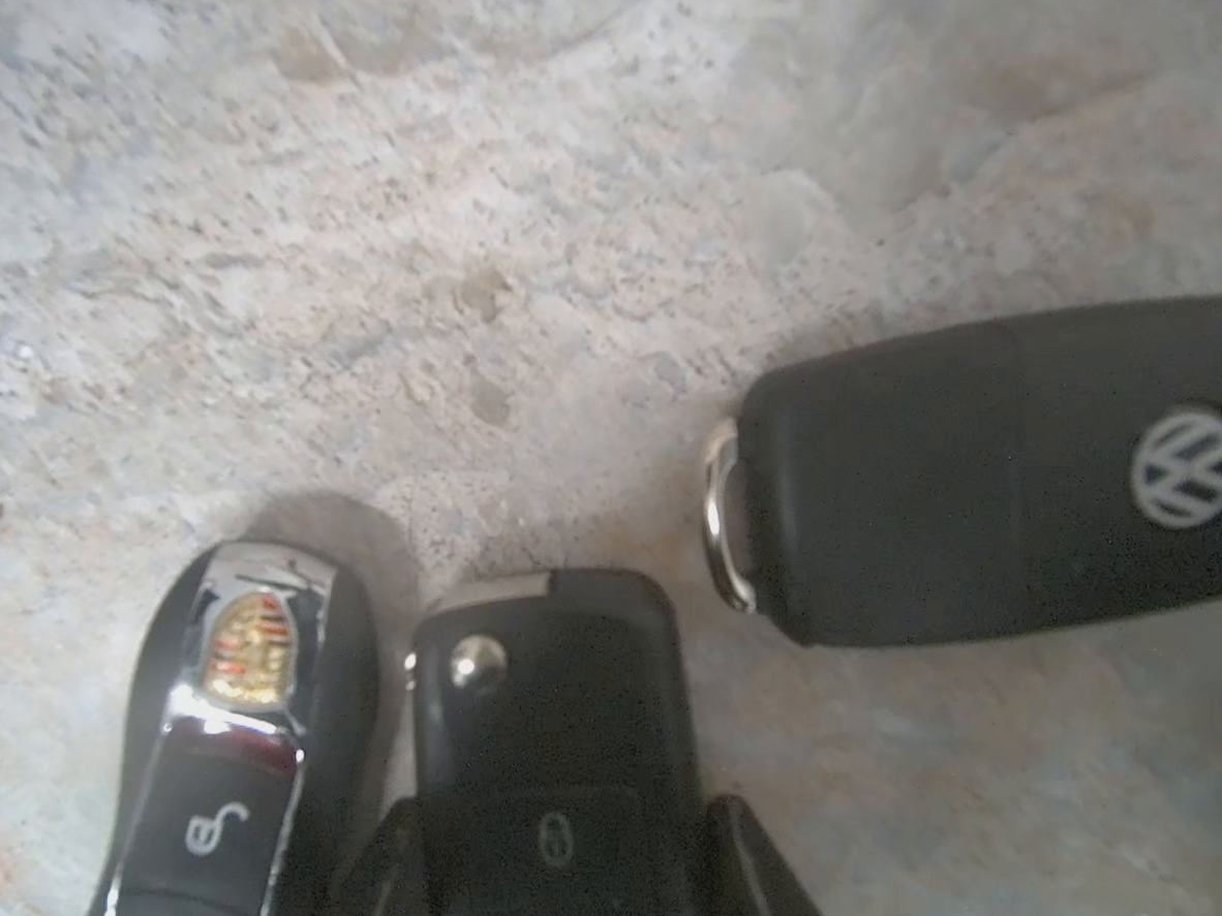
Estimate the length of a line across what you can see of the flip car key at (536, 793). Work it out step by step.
True size ≈ 3.4 cm
Edge pixels: (415, 799), (701, 786)
Apparent size = √((701 - 415)² + (799 - 786)²) = 286 px
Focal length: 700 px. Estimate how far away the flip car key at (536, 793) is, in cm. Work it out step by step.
Distance = focal length · true size / apparent size = 700 · 3.4 / 286 = 8.3 cm
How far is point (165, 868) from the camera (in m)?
0.086
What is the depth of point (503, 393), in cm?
9.7
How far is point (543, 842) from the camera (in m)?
0.081
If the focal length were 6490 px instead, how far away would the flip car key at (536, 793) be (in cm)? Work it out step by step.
Distance = focal length · true size / apparent size = 6490 · 3.4 / 286 = 77.2 cm
